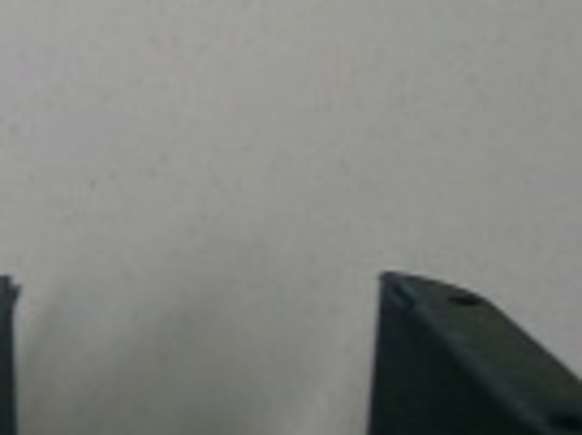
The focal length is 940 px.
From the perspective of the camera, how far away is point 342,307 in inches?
5.41

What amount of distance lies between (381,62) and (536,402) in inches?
3.22

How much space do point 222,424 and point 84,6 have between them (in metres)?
0.064

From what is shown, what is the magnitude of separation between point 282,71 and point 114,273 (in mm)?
40

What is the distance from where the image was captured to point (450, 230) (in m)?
0.145

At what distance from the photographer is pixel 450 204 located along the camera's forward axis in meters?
0.146

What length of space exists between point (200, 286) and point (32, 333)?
2.5 cm

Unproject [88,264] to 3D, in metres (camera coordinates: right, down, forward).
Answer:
(-0.028, 0.007, 0.128)

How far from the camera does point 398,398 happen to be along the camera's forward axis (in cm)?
9.4

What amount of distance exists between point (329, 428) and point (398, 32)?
0.200ft

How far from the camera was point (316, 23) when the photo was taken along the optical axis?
146mm

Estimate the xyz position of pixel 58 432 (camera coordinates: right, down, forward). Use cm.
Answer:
(-3.1, 2.9, 12.1)

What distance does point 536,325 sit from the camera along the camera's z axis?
14.4cm

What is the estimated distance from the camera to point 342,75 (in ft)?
0.479

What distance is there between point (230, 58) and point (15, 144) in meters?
0.035

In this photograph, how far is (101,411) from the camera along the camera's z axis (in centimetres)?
12.4

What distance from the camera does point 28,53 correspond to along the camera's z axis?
0.435 feet

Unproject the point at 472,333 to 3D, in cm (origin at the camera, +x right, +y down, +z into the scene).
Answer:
(1.6, 1.1, 8.7)
